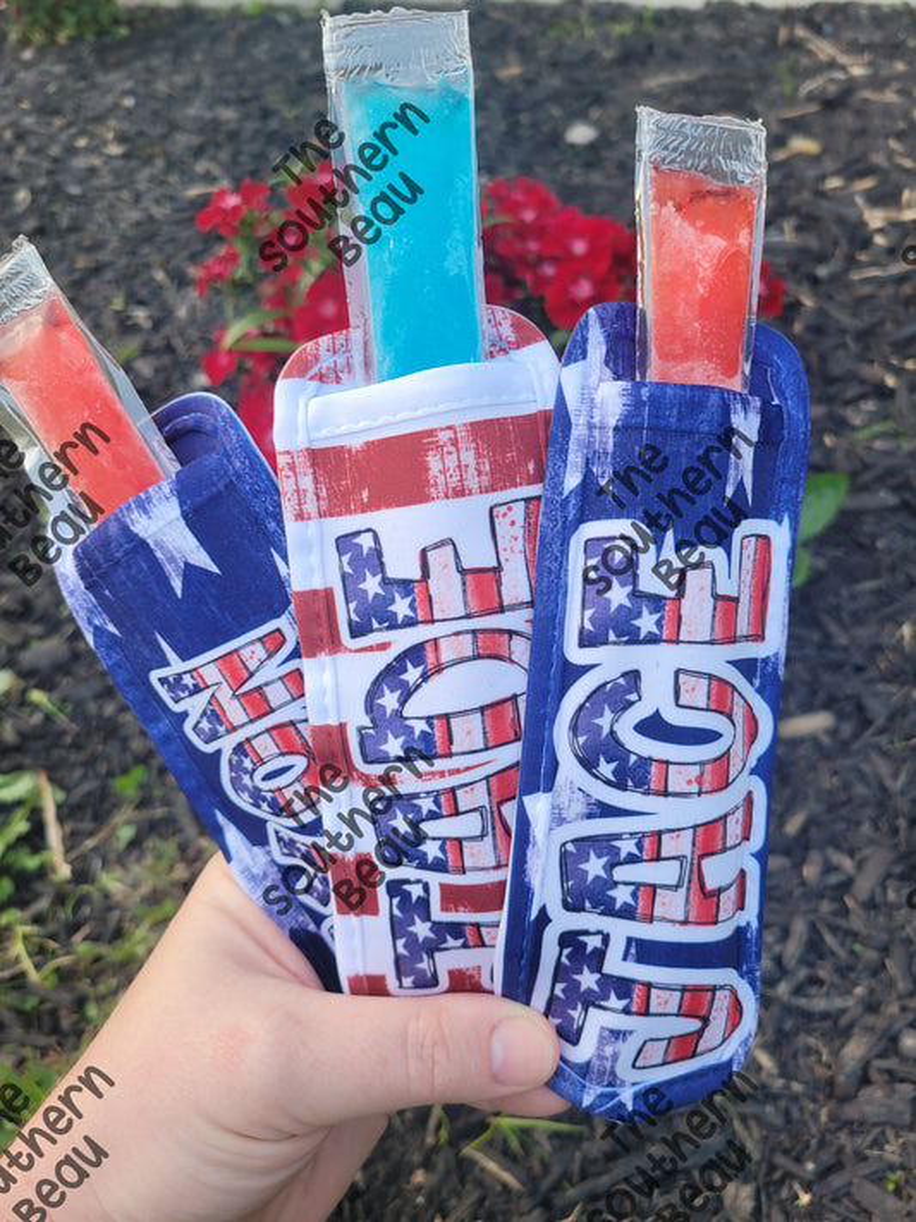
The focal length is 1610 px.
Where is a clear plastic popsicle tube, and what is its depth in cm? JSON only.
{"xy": [406, 188], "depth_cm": 35.6}
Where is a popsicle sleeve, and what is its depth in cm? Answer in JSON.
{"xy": [655, 717], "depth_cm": 36.9}
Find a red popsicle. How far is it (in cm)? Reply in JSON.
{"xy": [698, 244], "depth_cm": 36.3}
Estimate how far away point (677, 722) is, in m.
0.370
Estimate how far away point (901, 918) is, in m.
0.487
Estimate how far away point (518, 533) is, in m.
0.373
